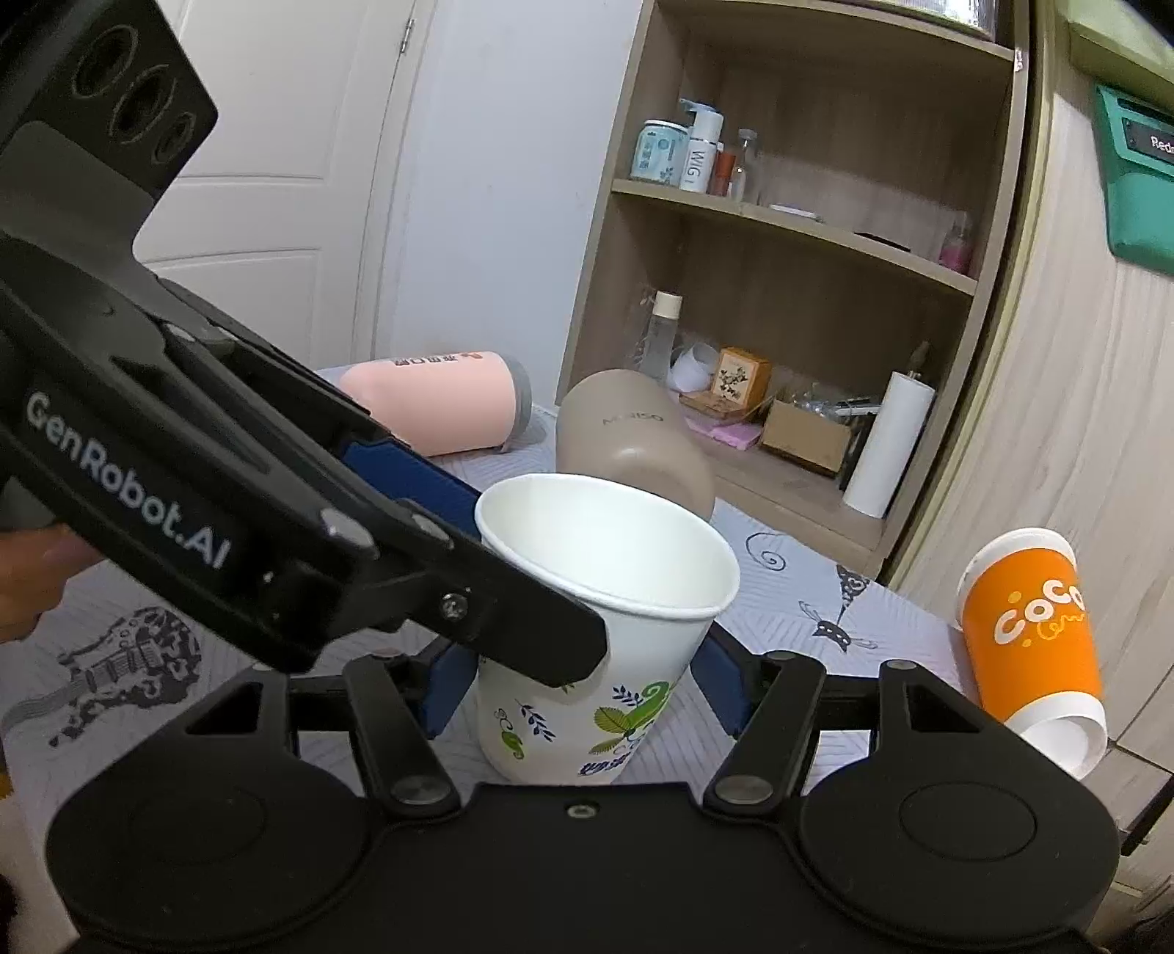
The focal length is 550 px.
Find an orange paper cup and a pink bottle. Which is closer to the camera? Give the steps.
Orange paper cup: pixel (1021, 604), depth ≈ 20.4 cm
Pink bottle: pixel (470, 398), depth ≈ 30.8 cm
Depths: 20.4 < 30.8
Closer: orange paper cup
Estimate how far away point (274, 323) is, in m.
1.137
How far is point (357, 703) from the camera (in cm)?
7.4
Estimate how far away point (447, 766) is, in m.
0.151
